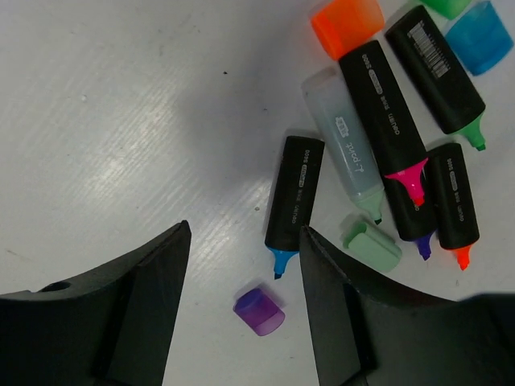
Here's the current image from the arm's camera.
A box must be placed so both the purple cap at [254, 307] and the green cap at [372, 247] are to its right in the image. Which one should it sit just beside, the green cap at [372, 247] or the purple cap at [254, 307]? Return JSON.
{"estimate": "the purple cap"}

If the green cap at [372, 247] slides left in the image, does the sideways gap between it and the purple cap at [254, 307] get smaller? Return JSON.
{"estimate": "yes"}

